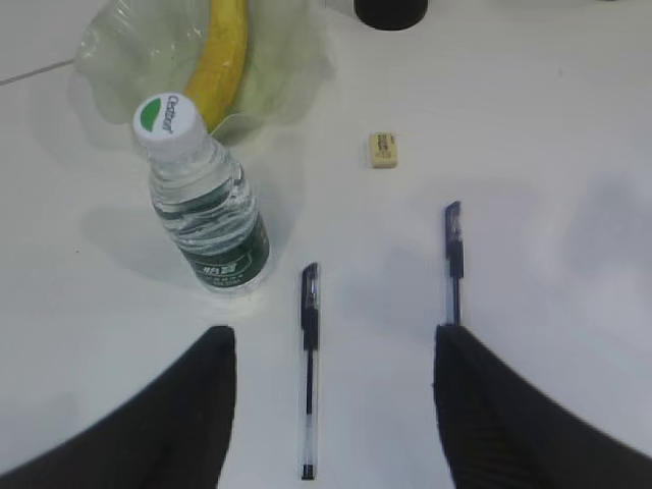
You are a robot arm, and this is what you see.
Input: From where this photo was taken, how far away is the yellow banana seen at (219, 56), in meters? Reply in plain English.
Output: The depth of the yellow banana seen at (219, 56) is 0.464 m.
Input: Would the small cream rectangular eraser seen at (382, 149) make it through a 0.04 m-wide passage? True or false?
Output: True
Input: Need depth of the small cream rectangular eraser seen at (382, 149) from the camera. Answer in meters. Reply in plain English.
Output: In camera coordinates, the small cream rectangular eraser seen at (382, 149) has a depth of 0.442 m.
Input: I want to know how far the small cream rectangular eraser seen at (382, 149) is from the yellow banana seen at (219, 56). Answer in meters. Reply in plain English.
Output: In the real scene, the small cream rectangular eraser seen at (382, 149) and the yellow banana seen at (219, 56) are separated by 0.174 m, point to point.
